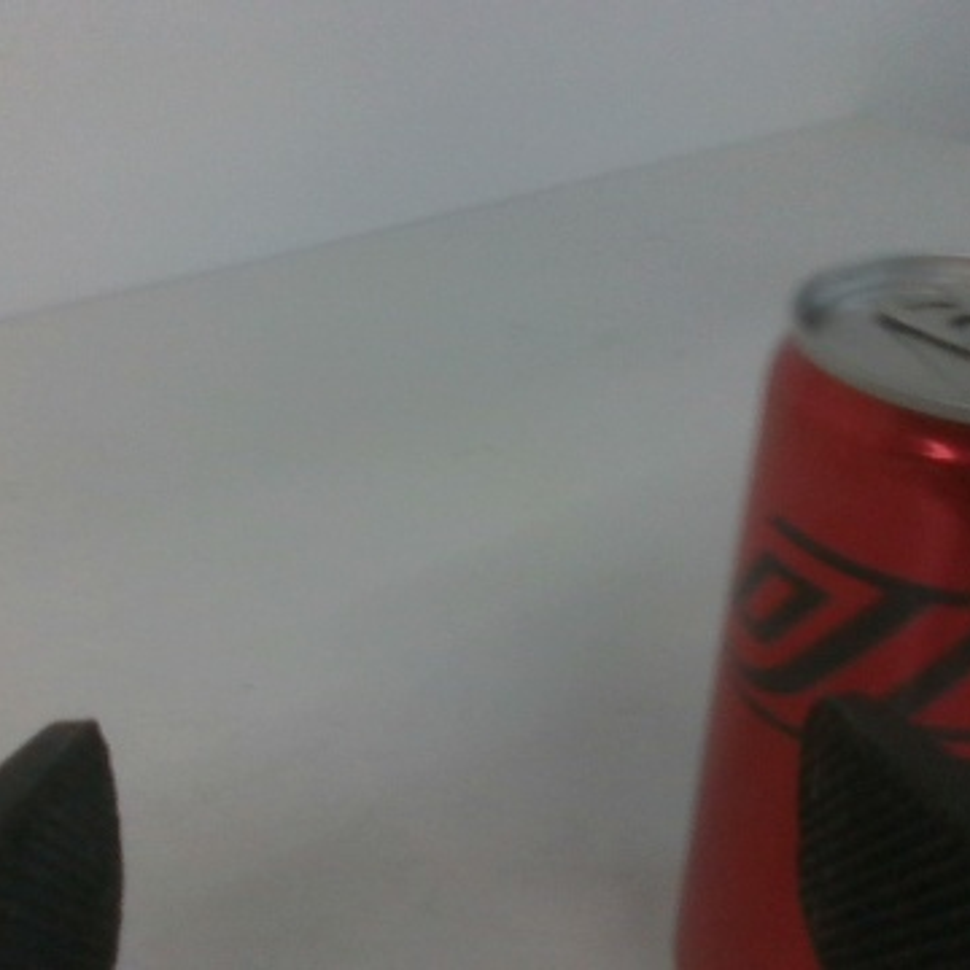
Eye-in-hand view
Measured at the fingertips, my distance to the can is 8cm.
